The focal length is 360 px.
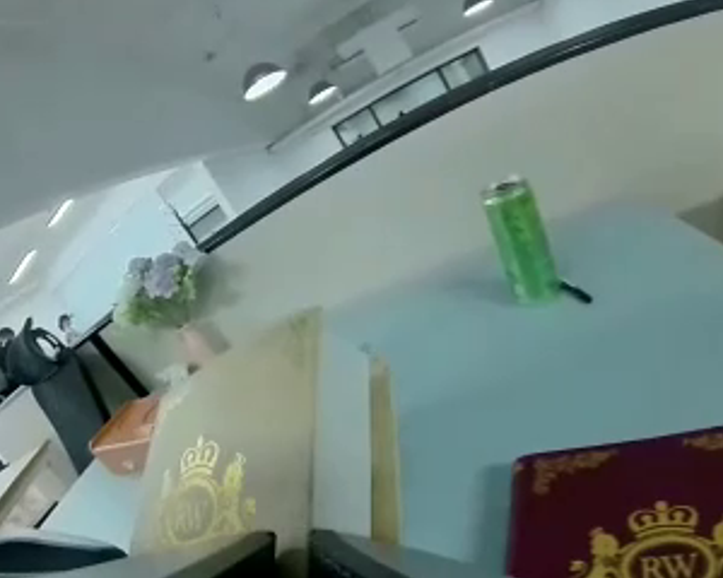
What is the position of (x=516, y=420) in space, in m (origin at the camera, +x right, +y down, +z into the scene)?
(0.143, 0.113, 0.307)

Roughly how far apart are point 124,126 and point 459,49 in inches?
209.05

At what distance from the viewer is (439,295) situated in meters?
0.593

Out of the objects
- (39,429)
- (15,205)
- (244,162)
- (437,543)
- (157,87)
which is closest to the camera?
(437,543)

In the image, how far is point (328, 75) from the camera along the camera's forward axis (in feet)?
18.791

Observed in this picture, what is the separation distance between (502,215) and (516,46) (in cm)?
697.3

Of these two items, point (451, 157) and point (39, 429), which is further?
point (39, 429)

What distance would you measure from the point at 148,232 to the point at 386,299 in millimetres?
5071

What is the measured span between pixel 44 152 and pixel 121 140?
0.926 metres

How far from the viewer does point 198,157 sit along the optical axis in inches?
174.25

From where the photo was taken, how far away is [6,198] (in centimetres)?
194.5

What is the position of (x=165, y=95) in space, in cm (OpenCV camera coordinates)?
(-219.9, -239.1, 376.2)

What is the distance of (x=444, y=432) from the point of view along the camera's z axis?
33.2 cm

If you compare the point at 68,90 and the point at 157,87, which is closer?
the point at 68,90

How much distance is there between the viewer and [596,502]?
0.551 feet

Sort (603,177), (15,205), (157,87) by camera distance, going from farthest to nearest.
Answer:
(157,87), (15,205), (603,177)

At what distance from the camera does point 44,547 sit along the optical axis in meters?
0.136

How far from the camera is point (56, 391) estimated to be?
2.747 feet

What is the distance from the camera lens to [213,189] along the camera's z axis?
195.85 inches

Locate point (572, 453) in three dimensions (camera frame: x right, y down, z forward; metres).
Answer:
(0.137, 0.097, 0.203)

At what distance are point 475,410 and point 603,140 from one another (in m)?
0.522

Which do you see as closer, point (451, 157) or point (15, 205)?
point (451, 157)

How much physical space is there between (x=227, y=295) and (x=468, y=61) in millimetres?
6805
